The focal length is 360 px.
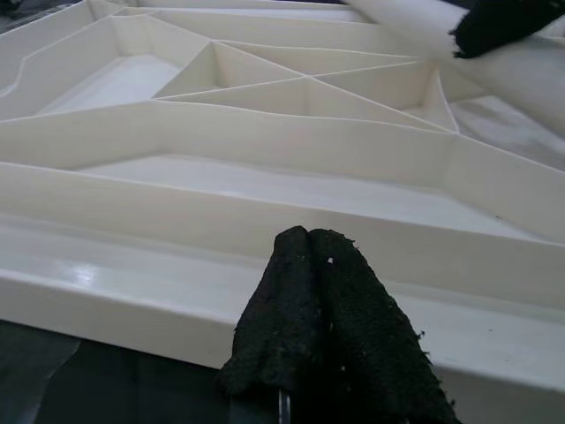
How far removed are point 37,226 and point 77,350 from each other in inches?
2.36

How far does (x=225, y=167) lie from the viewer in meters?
0.207

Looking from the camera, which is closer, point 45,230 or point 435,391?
point 435,391

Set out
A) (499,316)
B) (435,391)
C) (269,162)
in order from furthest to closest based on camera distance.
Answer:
1. (269,162)
2. (499,316)
3. (435,391)

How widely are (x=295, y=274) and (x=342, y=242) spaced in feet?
0.054

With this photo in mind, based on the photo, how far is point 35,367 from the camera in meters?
0.137

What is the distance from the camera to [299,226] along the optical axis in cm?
9.3

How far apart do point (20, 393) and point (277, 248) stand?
4.82 inches

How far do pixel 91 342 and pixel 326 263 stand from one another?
11.6cm

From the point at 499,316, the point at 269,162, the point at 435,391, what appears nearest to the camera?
the point at 435,391

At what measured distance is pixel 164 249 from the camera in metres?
0.153

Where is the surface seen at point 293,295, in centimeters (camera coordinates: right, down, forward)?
(0.1, 1.6, 6.5)

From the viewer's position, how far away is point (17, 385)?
5.25 inches

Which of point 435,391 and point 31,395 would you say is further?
point 31,395

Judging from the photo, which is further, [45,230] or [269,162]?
[269,162]

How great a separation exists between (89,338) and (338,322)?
0.397ft

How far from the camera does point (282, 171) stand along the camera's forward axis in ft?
0.676

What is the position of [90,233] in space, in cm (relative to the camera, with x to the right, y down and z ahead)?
(-8.7, 1.1, 15.8)

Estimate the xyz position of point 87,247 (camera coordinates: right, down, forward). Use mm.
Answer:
(-85, 16, 153)

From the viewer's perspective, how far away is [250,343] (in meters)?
0.058

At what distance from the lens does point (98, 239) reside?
6.13 inches

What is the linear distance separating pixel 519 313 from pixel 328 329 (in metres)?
0.106

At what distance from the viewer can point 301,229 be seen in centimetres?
9.2
